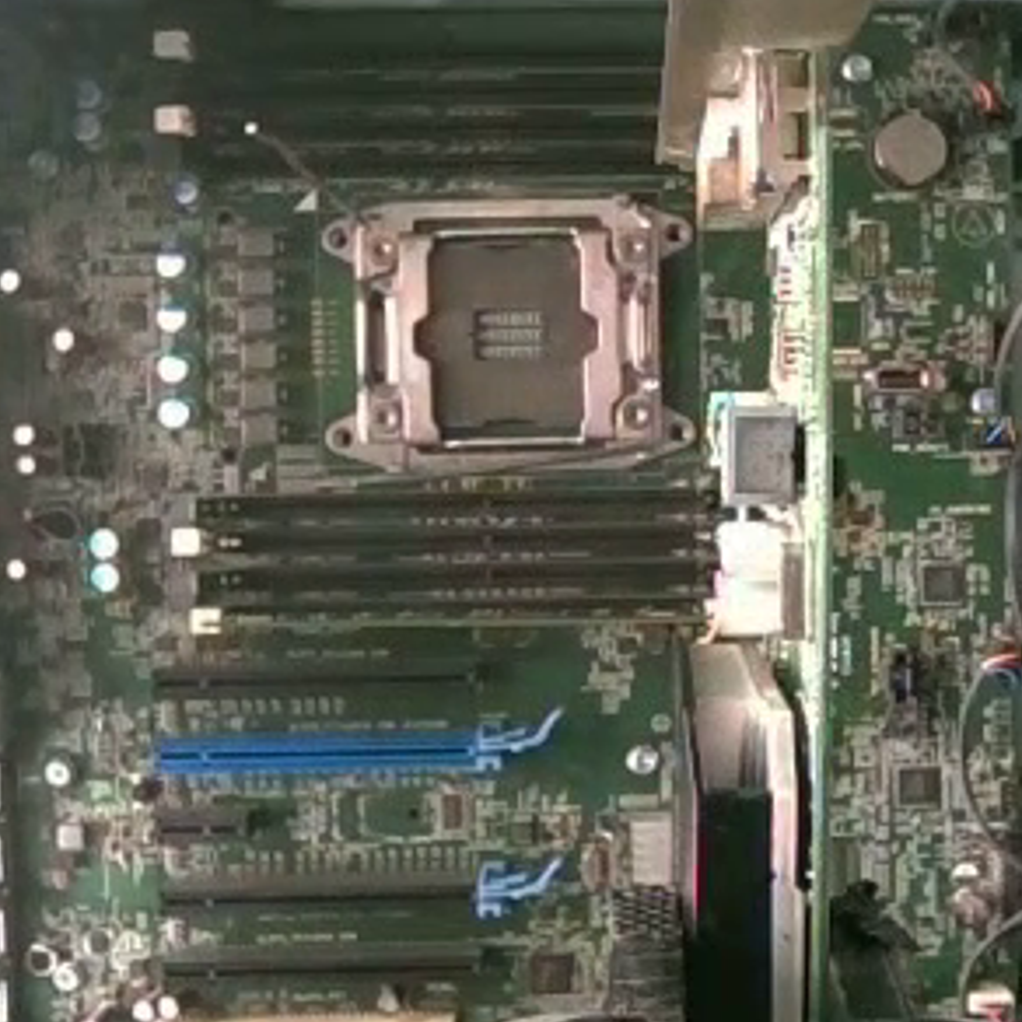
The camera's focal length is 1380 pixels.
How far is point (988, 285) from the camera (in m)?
0.393
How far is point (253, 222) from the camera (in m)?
0.384
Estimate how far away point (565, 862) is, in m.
0.393
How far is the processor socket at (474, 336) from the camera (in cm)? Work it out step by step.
Actual size: about 8.4 cm
Endpoints: (360, 339), (661, 333)
Size in the image = sqrt((661 - 360)^2 + (339 - 333)^2) = 301 px
Distance = focal length * actual size / size in the image = 1380 * 8.4 / 301 = 38.5 cm
